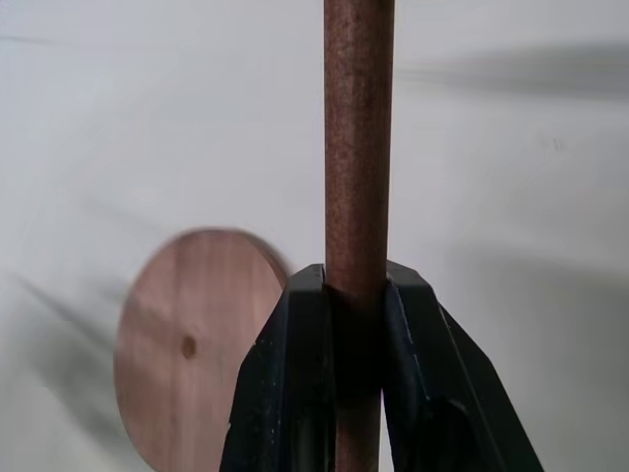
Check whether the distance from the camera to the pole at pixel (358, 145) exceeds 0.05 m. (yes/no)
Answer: yes
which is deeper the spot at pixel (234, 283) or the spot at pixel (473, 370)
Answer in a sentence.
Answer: Of the spot at pixel (234, 283) and the spot at pixel (473, 370), the one with the larger depth is the spot at pixel (234, 283).
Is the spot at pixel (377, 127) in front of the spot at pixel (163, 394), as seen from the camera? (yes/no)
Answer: yes
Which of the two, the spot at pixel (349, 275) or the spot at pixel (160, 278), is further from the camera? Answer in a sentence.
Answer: Depth comparison of the spot at pixel (349, 275) and the spot at pixel (160, 278): the farther is the spot at pixel (160, 278).
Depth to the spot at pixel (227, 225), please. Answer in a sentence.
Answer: In this image, the depth of the spot at pixel (227, 225) is roughly 0.253 m.
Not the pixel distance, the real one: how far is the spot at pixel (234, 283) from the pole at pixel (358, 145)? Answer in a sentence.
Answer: The straight-line distance between the spot at pixel (234, 283) and the pole at pixel (358, 145) is 0.167 m.
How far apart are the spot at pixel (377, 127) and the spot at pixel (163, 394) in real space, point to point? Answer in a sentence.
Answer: Measured point to point, the spot at pixel (377, 127) and the spot at pixel (163, 394) are 0.224 m apart.
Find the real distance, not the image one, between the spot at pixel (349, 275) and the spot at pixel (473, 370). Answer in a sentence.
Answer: A straight line from the spot at pixel (349, 275) to the spot at pixel (473, 370) would be 0.026 m long.
